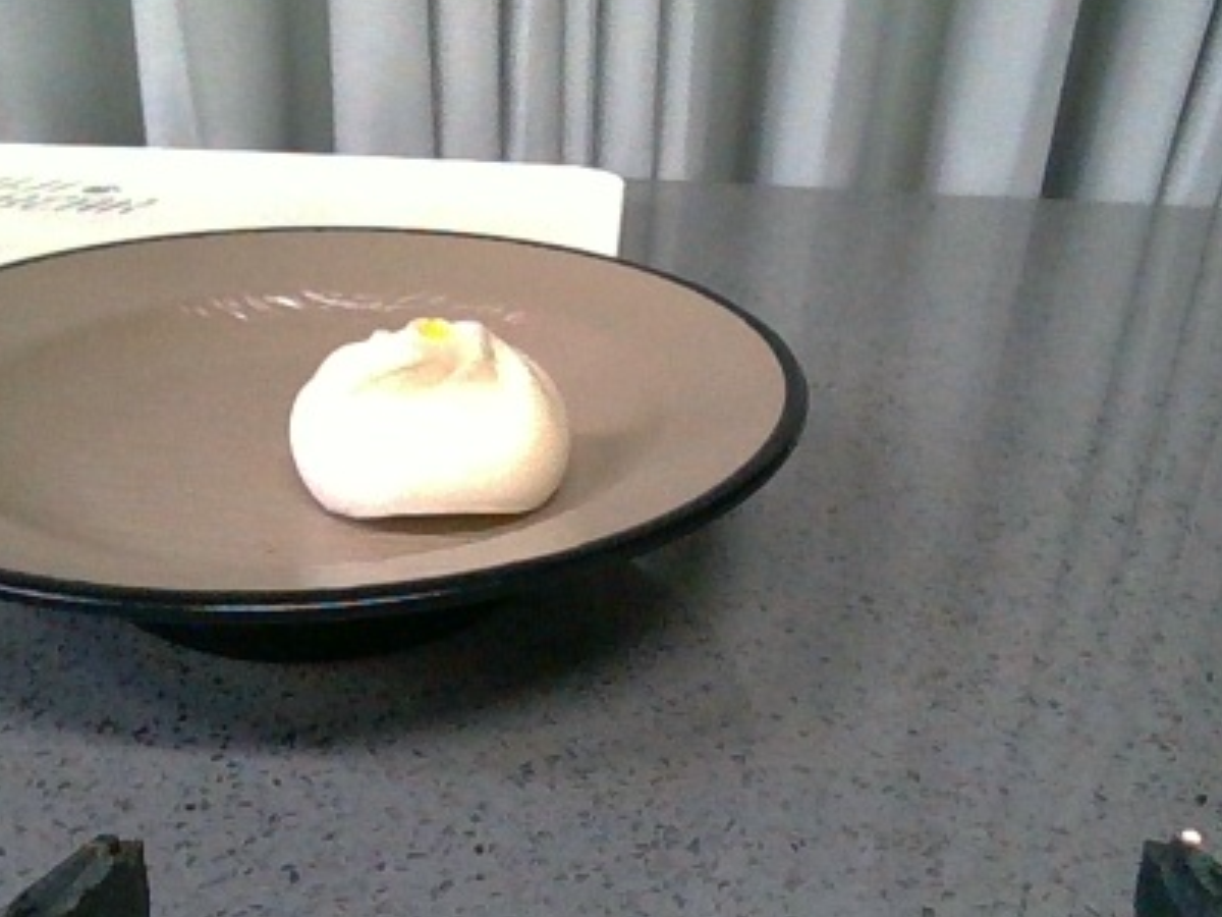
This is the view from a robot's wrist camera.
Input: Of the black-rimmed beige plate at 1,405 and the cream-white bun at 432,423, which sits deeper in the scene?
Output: The black-rimmed beige plate.
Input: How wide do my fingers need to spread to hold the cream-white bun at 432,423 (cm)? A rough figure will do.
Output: Around 4 cm.
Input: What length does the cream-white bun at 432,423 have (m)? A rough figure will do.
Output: Around 0.06 m.
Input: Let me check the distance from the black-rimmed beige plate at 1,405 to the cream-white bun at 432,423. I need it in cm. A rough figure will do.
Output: Around 12 cm.
